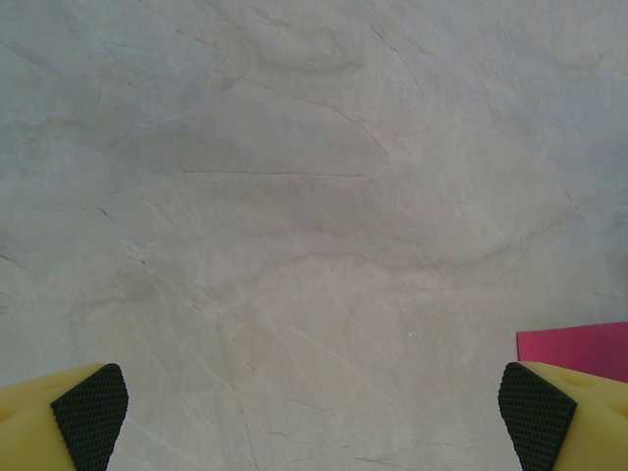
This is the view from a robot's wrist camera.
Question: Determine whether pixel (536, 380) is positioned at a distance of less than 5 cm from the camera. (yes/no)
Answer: no

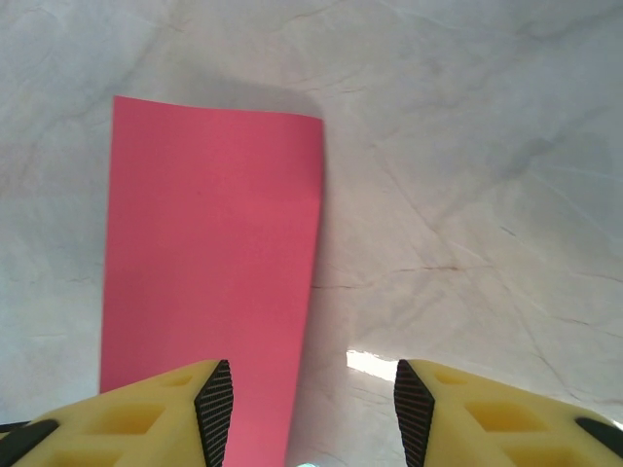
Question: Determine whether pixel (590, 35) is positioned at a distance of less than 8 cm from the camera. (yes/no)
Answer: no

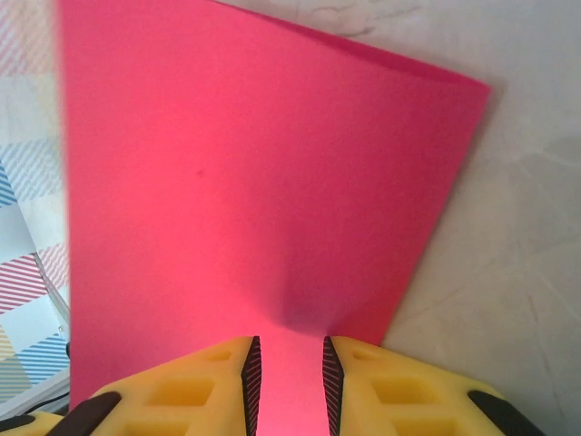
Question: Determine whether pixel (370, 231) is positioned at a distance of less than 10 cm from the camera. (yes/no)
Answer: yes

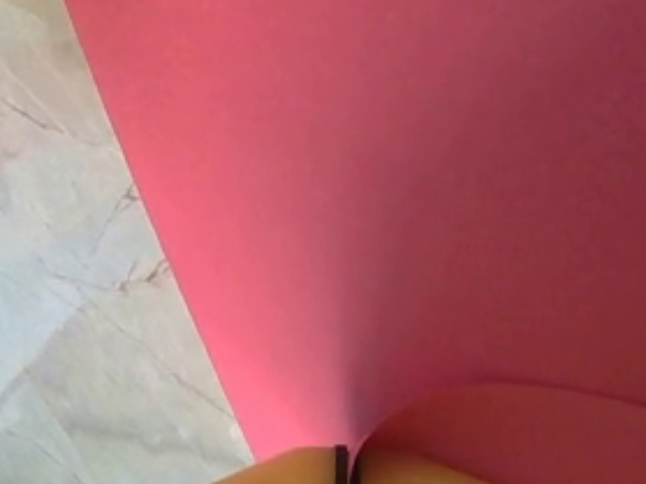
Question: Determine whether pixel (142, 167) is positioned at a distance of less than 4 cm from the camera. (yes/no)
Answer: no

